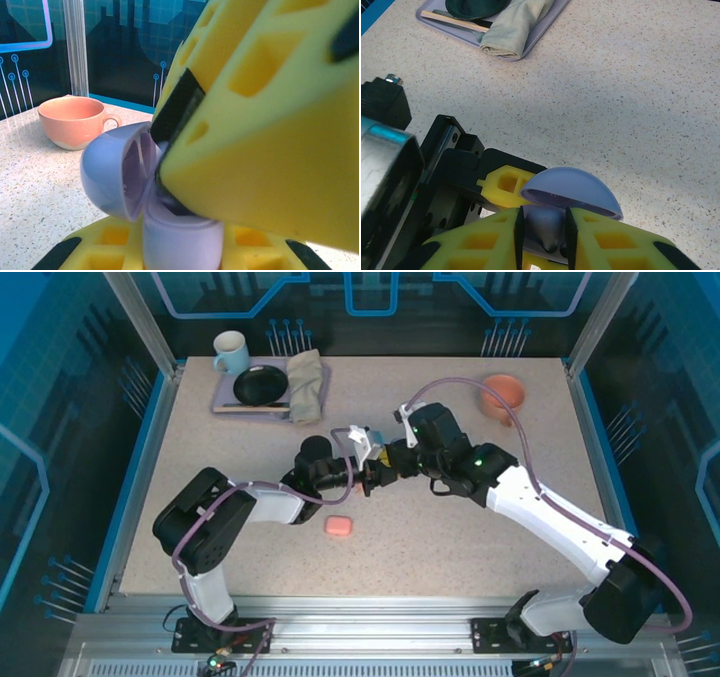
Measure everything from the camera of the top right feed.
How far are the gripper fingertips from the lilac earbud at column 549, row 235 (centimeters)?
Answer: 0.8 cm
